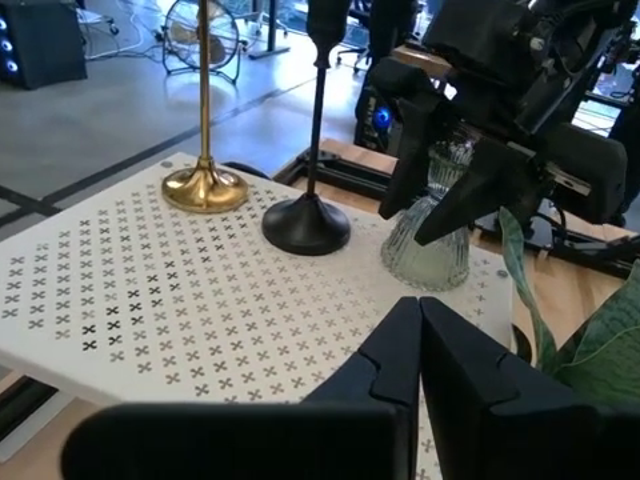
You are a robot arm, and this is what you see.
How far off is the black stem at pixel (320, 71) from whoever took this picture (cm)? 27.3
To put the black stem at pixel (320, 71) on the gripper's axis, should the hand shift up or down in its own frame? up
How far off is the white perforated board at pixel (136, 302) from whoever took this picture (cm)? 25.2
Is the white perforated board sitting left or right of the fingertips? left
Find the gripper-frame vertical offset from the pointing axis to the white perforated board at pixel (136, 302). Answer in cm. down by 6.3
